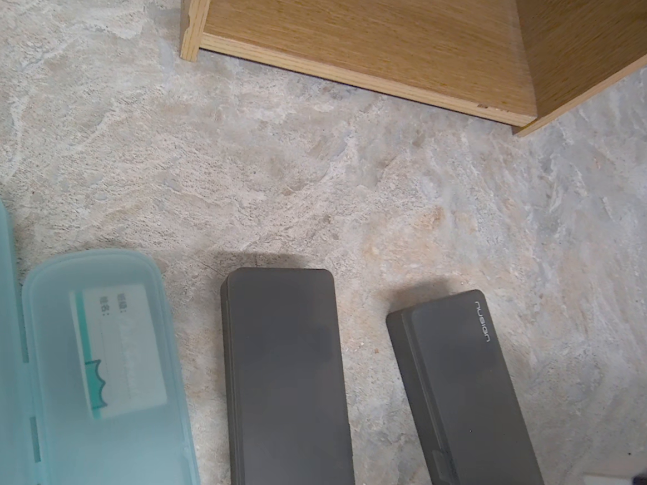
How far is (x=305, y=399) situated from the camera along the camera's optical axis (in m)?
0.207

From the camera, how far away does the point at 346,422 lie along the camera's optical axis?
21.5 cm

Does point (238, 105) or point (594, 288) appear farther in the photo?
point (594, 288)

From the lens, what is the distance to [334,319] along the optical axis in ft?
0.751

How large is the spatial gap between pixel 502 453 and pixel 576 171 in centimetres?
27.8

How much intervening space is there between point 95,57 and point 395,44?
0.718ft

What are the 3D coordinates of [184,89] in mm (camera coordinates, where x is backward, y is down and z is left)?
(-251, -97, 95)

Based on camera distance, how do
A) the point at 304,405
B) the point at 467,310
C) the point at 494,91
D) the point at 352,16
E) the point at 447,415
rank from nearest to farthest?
the point at 304,405 → the point at 447,415 → the point at 467,310 → the point at 352,16 → the point at 494,91

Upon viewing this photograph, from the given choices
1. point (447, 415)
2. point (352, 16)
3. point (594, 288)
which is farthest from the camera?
point (594, 288)

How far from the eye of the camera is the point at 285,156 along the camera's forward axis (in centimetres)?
27.6

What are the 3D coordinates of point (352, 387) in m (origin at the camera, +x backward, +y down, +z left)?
(-0.251, 0.091, -0.018)

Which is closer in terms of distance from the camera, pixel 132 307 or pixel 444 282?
pixel 132 307

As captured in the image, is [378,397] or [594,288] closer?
[378,397]

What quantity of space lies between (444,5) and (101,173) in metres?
0.306

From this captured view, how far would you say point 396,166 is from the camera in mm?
324

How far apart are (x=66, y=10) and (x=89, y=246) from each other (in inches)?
5.80

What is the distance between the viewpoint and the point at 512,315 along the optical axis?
34.1 centimetres

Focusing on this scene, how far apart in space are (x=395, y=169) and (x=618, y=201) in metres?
0.259

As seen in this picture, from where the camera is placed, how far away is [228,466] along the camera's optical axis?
197mm

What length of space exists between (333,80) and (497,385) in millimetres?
236

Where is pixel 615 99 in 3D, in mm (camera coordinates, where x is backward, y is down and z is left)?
(-492, -132, -288)

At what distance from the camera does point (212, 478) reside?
19.1 cm

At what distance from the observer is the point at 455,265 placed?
12.83 inches
